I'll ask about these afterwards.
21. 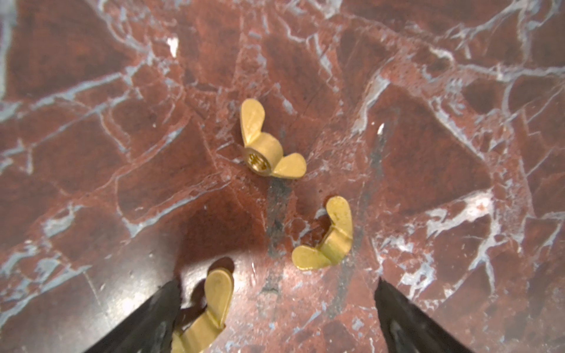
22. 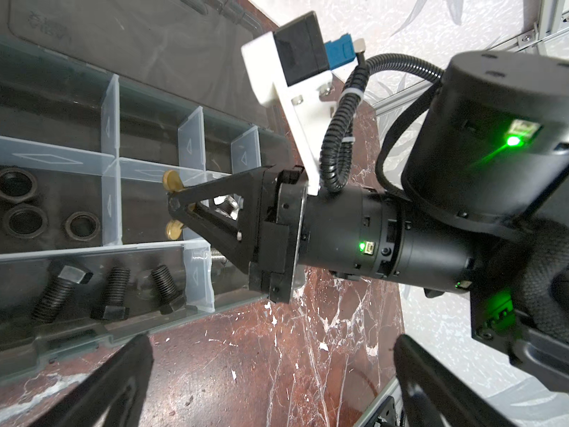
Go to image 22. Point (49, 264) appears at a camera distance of 7 inches.
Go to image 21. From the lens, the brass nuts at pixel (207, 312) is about 4 inches away.
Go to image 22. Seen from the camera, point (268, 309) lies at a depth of 13 inches.
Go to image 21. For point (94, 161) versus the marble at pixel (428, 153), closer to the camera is point (94, 161).
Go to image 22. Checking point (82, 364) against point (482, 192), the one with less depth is point (482, 192).
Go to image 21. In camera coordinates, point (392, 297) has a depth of 3 inches.
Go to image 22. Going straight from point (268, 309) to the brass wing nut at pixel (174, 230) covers 8 inches.
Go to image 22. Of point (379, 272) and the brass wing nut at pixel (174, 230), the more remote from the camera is the brass wing nut at pixel (174, 230).
